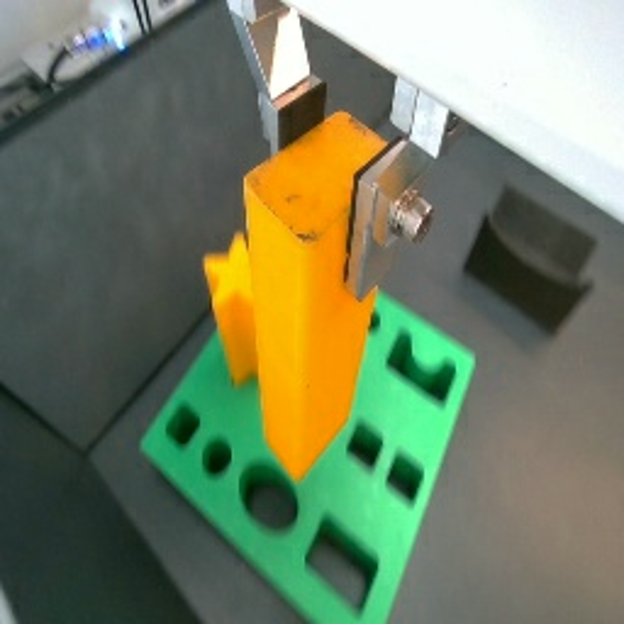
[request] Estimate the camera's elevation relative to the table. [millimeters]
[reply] 380 mm
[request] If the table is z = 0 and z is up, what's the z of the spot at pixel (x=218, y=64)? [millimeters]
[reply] 128 mm
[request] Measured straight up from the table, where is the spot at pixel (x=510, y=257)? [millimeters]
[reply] 50 mm
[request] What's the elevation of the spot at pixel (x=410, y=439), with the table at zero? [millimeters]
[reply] 50 mm
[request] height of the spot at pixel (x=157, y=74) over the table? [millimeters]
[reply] 146 mm
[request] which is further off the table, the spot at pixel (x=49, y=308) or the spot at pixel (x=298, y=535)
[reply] the spot at pixel (x=49, y=308)
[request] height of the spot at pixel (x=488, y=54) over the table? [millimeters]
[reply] 343 mm
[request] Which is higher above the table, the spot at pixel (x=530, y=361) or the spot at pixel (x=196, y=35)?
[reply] the spot at pixel (x=196, y=35)
